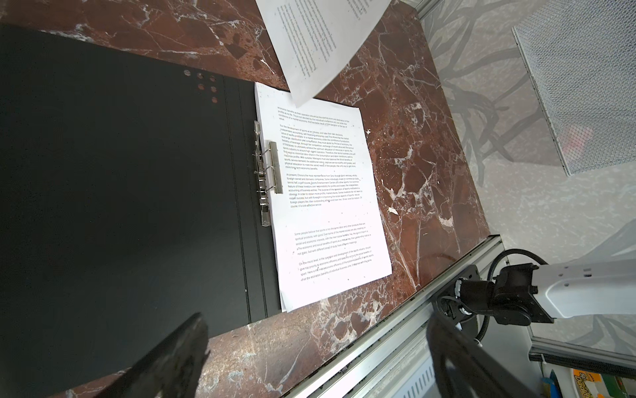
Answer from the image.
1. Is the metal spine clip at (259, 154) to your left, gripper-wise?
Yes
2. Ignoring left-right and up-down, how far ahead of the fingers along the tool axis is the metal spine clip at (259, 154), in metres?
0.243 metres
